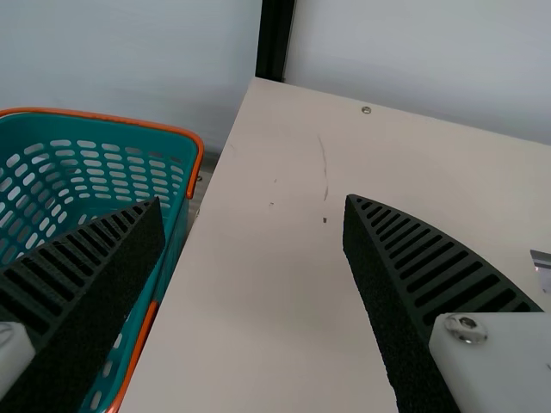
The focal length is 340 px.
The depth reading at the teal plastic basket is 20.0 inches.
